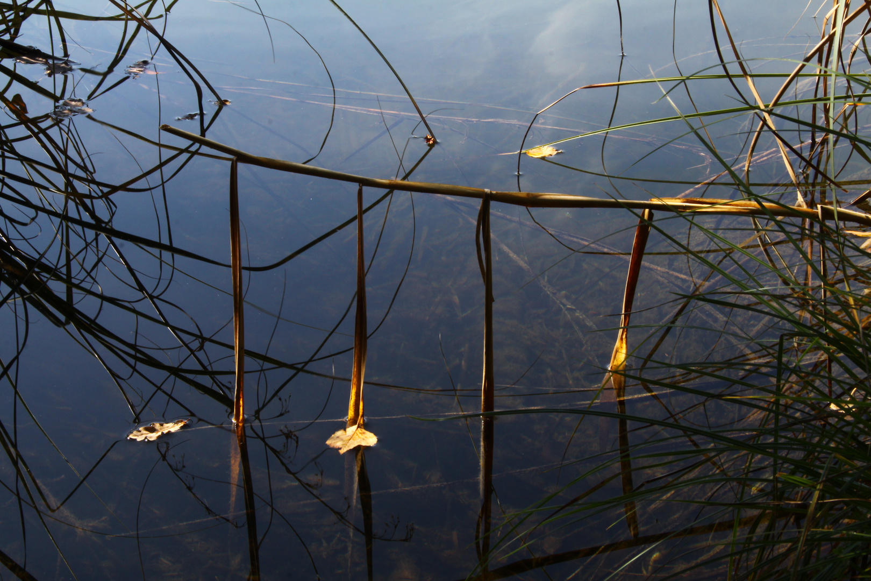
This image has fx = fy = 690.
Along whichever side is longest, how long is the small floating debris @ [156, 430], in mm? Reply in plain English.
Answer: Roughly 65 millimeters.
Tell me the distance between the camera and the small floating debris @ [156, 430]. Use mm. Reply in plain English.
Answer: 700 millimeters.
